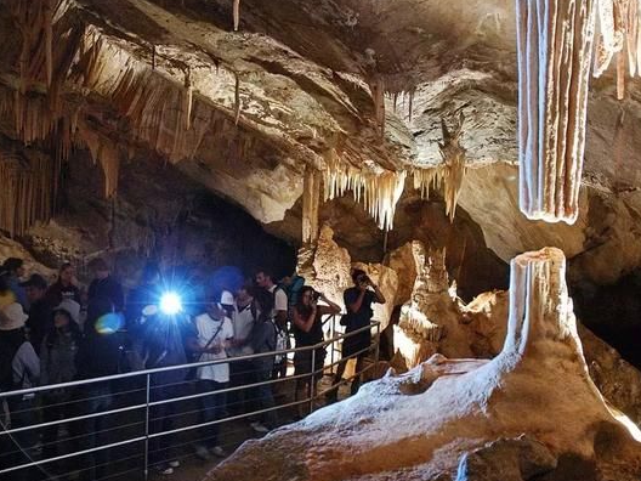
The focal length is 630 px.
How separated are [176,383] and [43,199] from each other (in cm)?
799

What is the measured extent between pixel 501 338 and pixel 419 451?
5900 mm

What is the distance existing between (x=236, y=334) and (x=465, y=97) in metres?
3.55

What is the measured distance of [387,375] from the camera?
14.9ft

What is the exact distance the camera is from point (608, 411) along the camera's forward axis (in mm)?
3638

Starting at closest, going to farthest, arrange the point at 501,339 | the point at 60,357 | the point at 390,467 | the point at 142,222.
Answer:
the point at 390,467
the point at 60,357
the point at 501,339
the point at 142,222

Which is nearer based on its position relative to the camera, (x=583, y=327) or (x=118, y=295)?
(x=118, y=295)

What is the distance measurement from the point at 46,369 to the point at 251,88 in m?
4.13

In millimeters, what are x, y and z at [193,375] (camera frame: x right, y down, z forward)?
(-1095, 1170, 5475)

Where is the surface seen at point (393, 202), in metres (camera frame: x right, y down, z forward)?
(1.10, -0.57, 9.36)

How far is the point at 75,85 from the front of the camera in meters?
8.13

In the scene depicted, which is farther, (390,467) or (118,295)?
(118,295)

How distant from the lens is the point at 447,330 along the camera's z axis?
29.1ft

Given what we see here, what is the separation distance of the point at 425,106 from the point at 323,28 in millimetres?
1730

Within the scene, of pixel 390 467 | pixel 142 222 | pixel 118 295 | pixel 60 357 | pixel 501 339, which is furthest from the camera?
pixel 142 222

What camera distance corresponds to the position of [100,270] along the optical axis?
216 inches

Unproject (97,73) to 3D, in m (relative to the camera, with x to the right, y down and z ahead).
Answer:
(-2.63, -1.98, 7.49)

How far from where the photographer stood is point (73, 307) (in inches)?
200

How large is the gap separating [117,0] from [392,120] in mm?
3292

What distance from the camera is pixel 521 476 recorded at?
3.02 meters

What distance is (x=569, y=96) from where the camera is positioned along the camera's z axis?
387 cm

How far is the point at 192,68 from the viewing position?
23.3 feet

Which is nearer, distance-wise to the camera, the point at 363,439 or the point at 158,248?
the point at 363,439
